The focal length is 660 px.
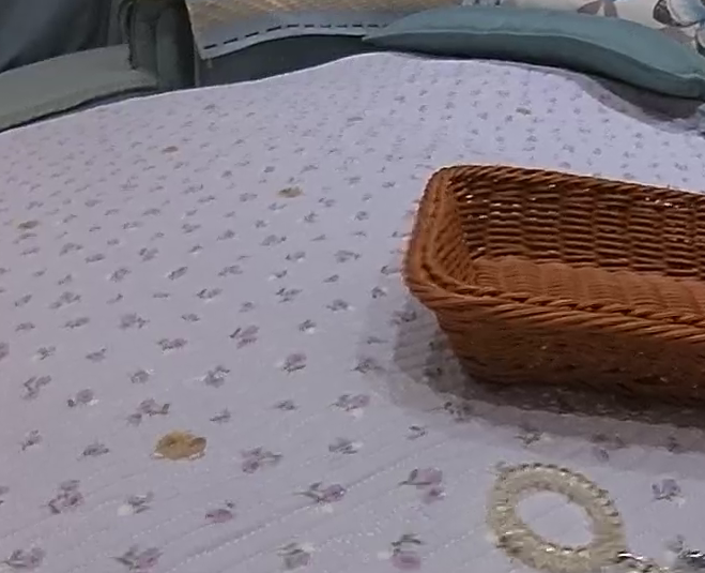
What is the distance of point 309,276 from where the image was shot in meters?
0.42

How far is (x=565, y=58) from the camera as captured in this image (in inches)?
37.47

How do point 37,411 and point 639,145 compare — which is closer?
point 37,411

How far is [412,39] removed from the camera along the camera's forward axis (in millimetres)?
1177

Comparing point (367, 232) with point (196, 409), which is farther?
point (367, 232)

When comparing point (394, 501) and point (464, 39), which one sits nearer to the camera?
point (394, 501)

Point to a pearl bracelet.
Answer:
(554, 511)

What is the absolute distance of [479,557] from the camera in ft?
0.70

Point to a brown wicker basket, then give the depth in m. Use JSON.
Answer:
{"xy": [668, 292], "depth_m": 0.375}

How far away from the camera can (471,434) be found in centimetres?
27.7

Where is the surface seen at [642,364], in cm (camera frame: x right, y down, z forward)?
(13.4, 3.1, 28.5)

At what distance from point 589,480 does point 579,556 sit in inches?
1.74

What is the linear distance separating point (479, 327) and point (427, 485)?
0.08 meters

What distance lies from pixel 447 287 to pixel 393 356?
2.52 inches

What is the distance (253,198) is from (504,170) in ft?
0.71

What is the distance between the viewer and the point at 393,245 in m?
0.46

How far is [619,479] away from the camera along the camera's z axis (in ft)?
0.83

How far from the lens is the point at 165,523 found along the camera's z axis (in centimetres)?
22.5

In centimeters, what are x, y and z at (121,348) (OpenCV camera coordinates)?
(-12.3, 2.8, 33.9)
